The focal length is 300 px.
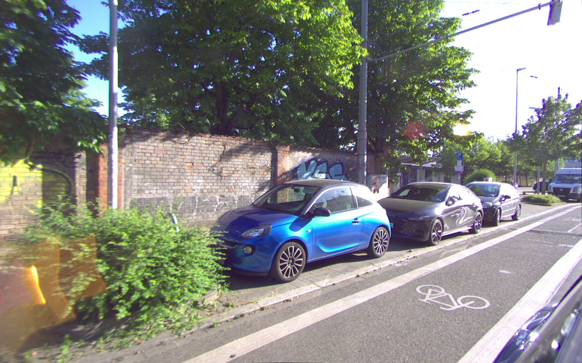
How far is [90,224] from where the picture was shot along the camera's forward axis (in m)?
3.77

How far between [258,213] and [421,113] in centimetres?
954

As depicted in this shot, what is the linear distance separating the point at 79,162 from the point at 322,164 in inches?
269

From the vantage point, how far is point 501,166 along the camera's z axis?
199ft

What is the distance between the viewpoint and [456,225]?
7.83 metres

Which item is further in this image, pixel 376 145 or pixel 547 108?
pixel 547 108

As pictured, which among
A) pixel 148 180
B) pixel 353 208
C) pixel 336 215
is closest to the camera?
pixel 336 215

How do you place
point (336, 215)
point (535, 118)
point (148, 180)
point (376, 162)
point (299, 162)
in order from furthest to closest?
point (535, 118) → point (376, 162) → point (299, 162) → point (148, 180) → point (336, 215)

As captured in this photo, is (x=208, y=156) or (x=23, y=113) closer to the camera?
(x=23, y=113)

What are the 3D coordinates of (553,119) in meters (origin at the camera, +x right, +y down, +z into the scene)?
(18.01, -3.78, 20.32)

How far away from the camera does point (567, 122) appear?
18894 millimetres

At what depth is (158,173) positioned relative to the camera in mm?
6784

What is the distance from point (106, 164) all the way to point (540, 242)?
10.0m

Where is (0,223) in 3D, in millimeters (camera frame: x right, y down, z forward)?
(-4855, 748, 5098)

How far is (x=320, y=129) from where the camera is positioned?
54.1 ft

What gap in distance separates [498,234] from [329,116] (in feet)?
32.0

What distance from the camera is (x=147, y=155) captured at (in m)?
6.59

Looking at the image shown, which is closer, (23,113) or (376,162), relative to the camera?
(23,113)

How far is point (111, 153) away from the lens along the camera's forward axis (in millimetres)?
5817

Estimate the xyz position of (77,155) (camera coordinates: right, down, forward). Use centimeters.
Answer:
(-403, -43, 578)

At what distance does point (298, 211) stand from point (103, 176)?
4074 millimetres

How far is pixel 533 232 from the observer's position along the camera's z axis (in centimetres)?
870

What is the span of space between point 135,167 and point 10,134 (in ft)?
6.70
